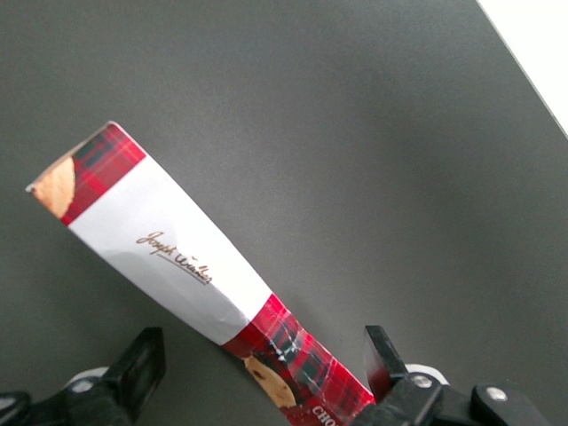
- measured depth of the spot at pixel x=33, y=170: 16.9 centimeters
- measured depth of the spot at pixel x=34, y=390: 16.7 centimeters
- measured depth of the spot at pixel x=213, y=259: 12.8 centimeters
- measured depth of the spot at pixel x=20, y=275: 16.7 centimeters
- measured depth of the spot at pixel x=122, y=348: 17.6 centimeters
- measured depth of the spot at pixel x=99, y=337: 17.4 centimeters
